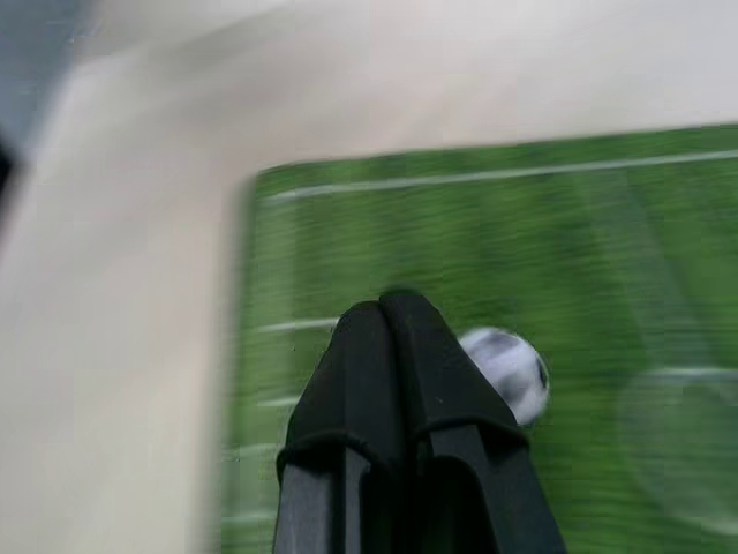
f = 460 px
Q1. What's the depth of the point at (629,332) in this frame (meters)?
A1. 0.12 m

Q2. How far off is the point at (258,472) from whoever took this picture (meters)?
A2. 0.11 m

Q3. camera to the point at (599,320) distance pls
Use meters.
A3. 0.12 m

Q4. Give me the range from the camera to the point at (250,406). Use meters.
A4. 0.11 m

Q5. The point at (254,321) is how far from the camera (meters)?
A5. 0.12 m

